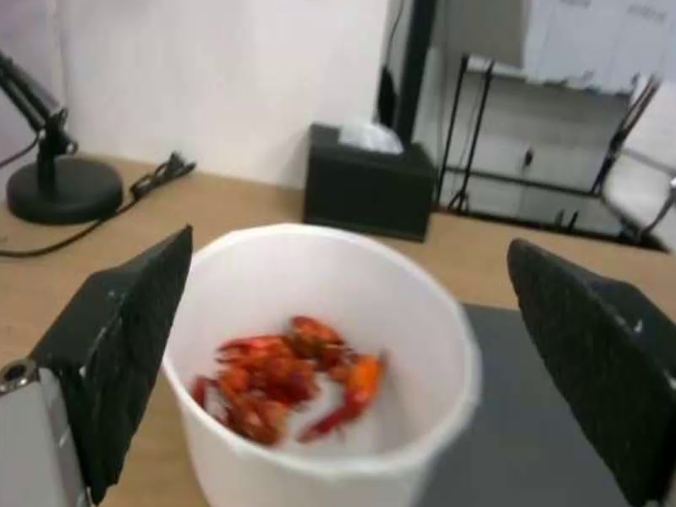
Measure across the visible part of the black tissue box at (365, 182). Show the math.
Real size ≈ 19.5 cm
Opposite edges: (307, 172), (433, 194)
Apparent size = √((433 − 307)² + (194 − 172)²) = 128 px
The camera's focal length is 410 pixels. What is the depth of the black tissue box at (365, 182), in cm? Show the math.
Distance = focal length × real size ÷ apparent size = 410 × 19.5 ÷ 128 = 62.5 cm
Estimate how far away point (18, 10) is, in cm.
62.8
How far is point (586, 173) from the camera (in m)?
3.031
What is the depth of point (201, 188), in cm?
69.9
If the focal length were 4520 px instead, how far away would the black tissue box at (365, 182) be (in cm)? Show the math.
Distance = focal length × real size ÷ apparent size = 4520 × 19.5 ÷ 128 = 688.6 cm
